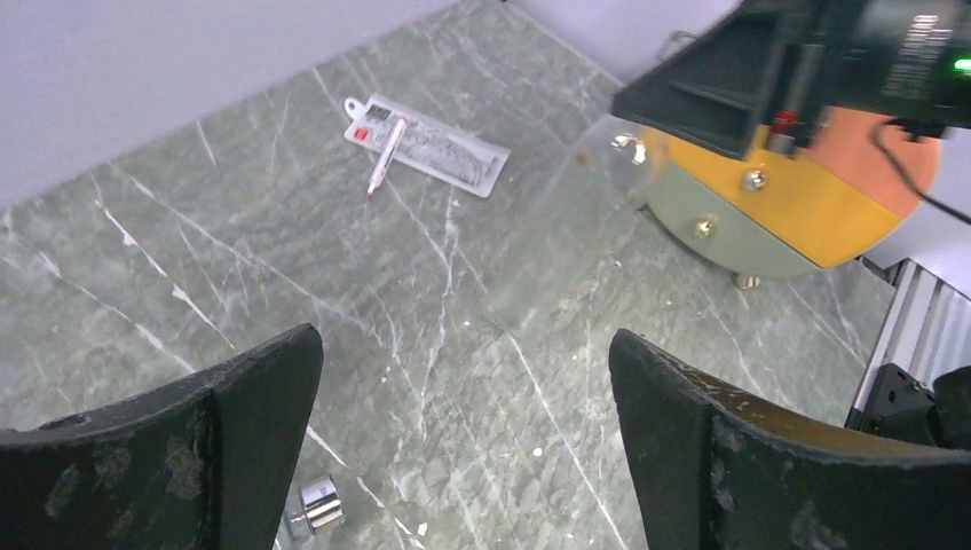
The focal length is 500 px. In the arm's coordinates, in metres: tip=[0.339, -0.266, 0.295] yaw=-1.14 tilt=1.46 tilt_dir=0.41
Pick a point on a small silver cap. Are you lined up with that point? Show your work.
Small silver cap: at (316, 507)
Spot straight below the gripper: (404, 491)
Error right in the image ≈ -0.057 m
Error up in the image ≈ -0.021 m
Image right, in the arm's axes = (cos(yaw), sin(yaw)) = (cos(-1.14), sin(-1.14)) = (0.418, -0.909)
Image up, in the arm's axes = (-sin(yaw), cos(yaw)) = (0.909, 0.418)
Move = error right × image right + error up × image up = -0.057 × (0.418, -0.909) + (-0.021) × (0.909, 0.418) = (-0.043, 0.043) m
Goal = tip + move = (0.339, -0.266) + (-0.043, 0.043) = (0.296, -0.223) m
Distance to move = √((-0.043)² + 0.043²) = 0.061 m
Lined up (within 0.02 m)? 0.061 ≥ 0.02, so no
